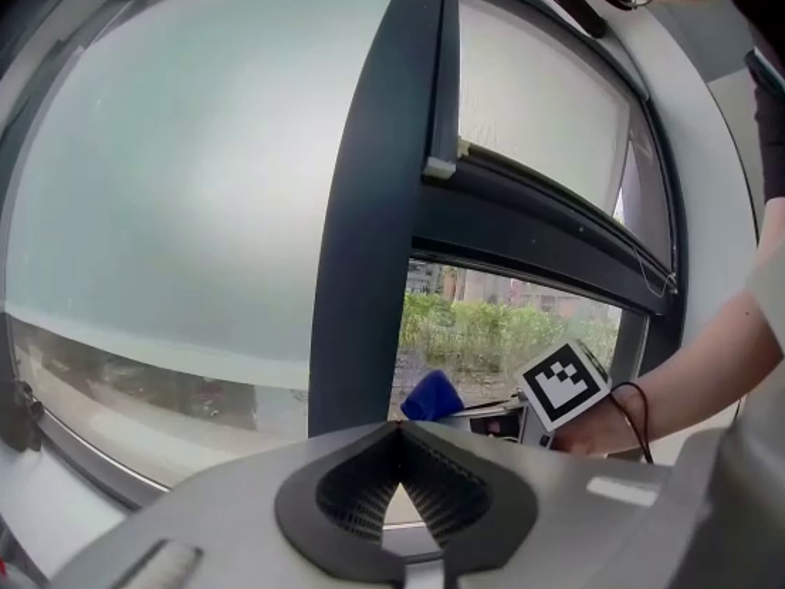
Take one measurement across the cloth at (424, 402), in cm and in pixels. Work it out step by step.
Real size ≈ 7.0 cm
Endpoints: (405, 414), (453, 386)
Size in pixels = √((453 − 405)² + (414 − 386)²) = 56 px
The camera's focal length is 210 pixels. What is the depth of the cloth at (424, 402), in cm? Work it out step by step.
Depth = focal length × real size ÷ size in pixels = 210 × 7.0 ÷ 56 = 26.2 cm
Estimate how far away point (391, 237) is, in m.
0.176
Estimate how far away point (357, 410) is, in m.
0.190
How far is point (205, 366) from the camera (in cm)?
24.8
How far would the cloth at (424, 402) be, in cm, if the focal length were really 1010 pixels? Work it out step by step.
Depth = focal length × real size ÷ size in pixels = 1010 × 7.0 ÷ 56 = 126.2 cm
